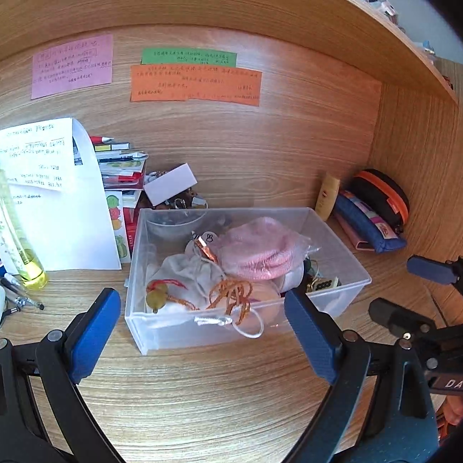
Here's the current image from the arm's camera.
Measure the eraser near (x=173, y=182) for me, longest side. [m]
~0.070 meters
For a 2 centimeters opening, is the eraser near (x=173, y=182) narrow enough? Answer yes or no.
no
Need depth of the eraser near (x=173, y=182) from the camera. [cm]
~29.9 centimeters
